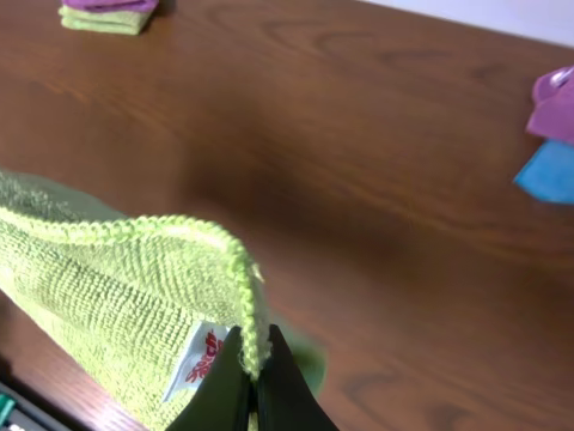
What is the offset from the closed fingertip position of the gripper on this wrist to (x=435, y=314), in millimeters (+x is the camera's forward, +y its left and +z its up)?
(365, -178, -78)

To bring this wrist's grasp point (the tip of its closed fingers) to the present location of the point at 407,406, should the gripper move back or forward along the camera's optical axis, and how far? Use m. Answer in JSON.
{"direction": "forward", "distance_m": 0.330}

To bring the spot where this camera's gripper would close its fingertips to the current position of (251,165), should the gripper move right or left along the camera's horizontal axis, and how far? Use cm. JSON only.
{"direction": "left", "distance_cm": 4.1}

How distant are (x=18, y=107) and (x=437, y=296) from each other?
697 millimetres

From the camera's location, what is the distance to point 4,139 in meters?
0.584

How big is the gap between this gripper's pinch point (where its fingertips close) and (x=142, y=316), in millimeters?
35

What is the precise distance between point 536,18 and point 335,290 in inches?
19.60

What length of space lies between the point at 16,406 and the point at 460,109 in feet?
2.233

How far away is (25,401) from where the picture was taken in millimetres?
419

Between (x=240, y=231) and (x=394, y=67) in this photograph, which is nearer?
(x=240, y=231)

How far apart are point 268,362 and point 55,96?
0.699m

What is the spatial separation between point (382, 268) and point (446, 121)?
9.18 inches

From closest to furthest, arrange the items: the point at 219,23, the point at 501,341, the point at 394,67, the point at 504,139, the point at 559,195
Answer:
the point at 501,341, the point at 559,195, the point at 504,139, the point at 394,67, the point at 219,23

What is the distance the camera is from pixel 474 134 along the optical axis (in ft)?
1.794

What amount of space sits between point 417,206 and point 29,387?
531 millimetres

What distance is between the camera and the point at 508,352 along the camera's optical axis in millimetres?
442

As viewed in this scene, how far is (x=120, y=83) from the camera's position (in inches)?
24.21

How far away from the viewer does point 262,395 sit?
0.063 meters

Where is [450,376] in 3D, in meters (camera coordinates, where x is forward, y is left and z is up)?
(0.434, -0.174, -0.173)

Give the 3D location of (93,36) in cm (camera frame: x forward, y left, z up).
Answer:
(65.9, 34.5, 32.0)

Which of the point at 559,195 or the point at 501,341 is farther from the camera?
the point at 559,195

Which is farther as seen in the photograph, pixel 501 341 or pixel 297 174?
pixel 297 174

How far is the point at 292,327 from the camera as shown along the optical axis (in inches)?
18.04

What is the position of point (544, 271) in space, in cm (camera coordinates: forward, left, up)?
(47.3, -29.5, -6.4)

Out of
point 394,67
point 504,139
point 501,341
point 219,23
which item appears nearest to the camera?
point 501,341

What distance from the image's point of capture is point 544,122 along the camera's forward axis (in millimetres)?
535

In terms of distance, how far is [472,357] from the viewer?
0.440m
